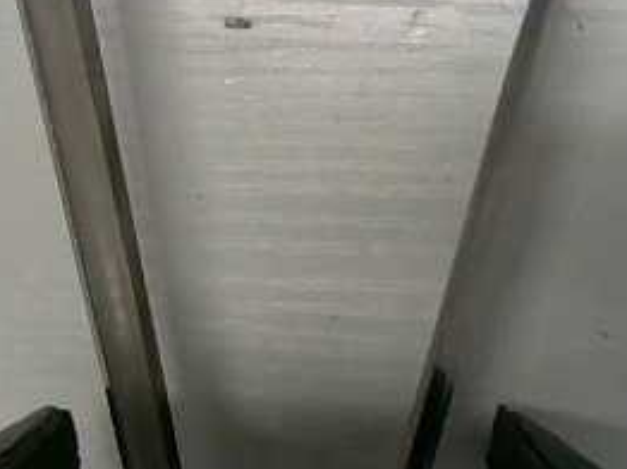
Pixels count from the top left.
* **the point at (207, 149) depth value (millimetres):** 149
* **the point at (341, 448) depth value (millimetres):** 153
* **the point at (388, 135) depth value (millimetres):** 143
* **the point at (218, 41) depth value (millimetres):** 146
